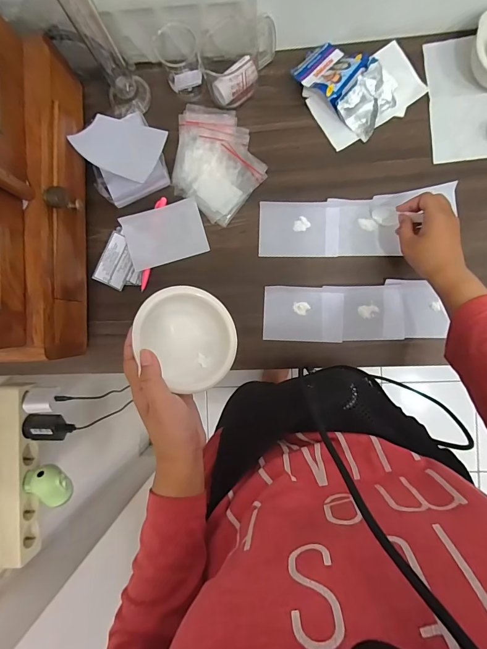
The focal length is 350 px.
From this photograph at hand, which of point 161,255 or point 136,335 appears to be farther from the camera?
point 161,255

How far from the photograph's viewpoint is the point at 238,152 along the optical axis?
0.48 meters

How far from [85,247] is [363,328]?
40.4 centimetres

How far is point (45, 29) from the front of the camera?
40.4 cm

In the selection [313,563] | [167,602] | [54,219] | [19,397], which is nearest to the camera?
[313,563]

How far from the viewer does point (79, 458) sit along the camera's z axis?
0.80 metres

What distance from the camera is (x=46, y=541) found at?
0.72 meters

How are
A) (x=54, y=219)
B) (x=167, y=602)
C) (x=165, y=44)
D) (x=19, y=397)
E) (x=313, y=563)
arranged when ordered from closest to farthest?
(x=313, y=563) < (x=167, y=602) < (x=54, y=219) < (x=165, y=44) < (x=19, y=397)

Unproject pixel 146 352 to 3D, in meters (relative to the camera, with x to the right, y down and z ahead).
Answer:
(-0.081, 0.023, 0.290)

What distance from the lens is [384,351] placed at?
48.4 centimetres

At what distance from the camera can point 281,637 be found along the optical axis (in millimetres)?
171

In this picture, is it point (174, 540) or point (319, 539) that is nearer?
point (319, 539)

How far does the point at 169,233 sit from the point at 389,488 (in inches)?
15.57

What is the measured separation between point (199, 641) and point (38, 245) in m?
0.39

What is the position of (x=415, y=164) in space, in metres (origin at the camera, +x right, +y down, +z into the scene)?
(0.231, -0.215, 0.469)

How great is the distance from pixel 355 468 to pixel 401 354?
22.1cm

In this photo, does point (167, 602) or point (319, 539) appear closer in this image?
point (319, 539)

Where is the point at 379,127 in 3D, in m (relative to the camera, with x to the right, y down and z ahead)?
(0.187, -0.271, 0.479)

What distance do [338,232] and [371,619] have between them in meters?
0.42

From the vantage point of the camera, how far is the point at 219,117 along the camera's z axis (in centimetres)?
49.0

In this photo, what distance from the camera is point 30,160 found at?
15.67 inches

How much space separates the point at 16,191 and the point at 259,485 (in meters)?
0.39

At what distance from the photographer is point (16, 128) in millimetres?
383
